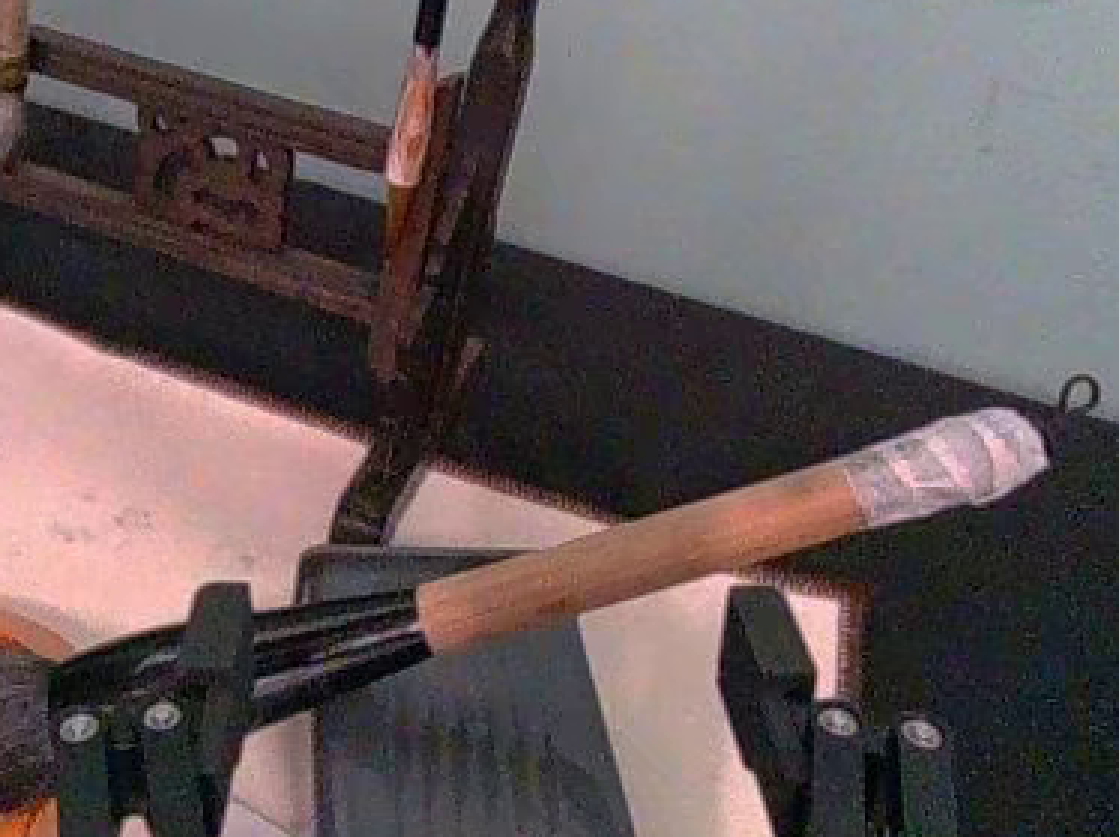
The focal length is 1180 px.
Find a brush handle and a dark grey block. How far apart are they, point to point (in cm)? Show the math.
Brush handle: pixel (964, 458), depth ≈ 20.6 cm
Dark grey block: pixel (474, 754), depth ≈ 22.3 cm
Difference across the image ≈ 10.4 cm
Depth difference = 22.3 - 20.6 = 1.7 cm
Total distance = sqrt(difference across the image^2 + depth difference^2) = sqrt(10.4^2 + 1.7^2) = 10.5 cm
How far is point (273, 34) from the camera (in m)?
0.502
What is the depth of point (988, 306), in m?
0.455
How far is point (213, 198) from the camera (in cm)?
34.8
